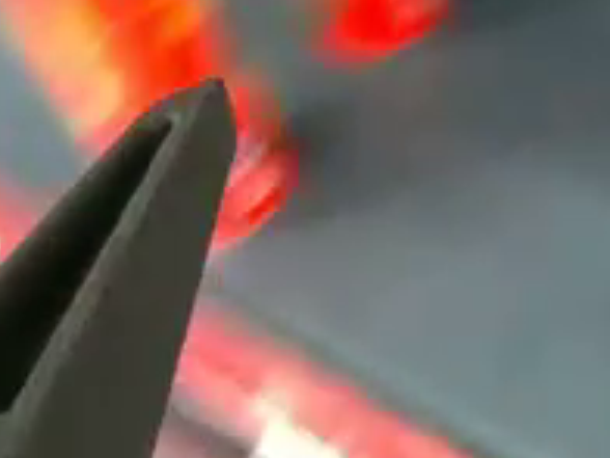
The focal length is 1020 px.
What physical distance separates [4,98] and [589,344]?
35.0 centimetres

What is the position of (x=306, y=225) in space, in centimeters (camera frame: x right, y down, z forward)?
(0.3, -0.2, 45.5)

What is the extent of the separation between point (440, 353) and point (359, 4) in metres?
0.175

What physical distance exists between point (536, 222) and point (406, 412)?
0.096 m

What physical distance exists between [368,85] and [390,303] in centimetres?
12.4

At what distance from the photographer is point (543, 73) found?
465 mm

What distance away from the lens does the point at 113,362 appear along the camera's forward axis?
96 mm

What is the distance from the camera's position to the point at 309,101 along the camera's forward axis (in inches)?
19.69

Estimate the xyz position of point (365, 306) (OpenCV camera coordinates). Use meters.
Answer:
(0.026, 0.031, 0.422)

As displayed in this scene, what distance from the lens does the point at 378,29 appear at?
1.616 feet

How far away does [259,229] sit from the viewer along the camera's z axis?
46.2 centimetres

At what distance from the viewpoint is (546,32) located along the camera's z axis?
47.8cm

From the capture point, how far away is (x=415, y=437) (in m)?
0.389

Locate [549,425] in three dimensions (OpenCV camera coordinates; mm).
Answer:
(90, 73, 371)

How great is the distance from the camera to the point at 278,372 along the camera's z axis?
1.369 feet

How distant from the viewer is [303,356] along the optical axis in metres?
0.418

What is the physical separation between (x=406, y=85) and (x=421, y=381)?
0.155 metres
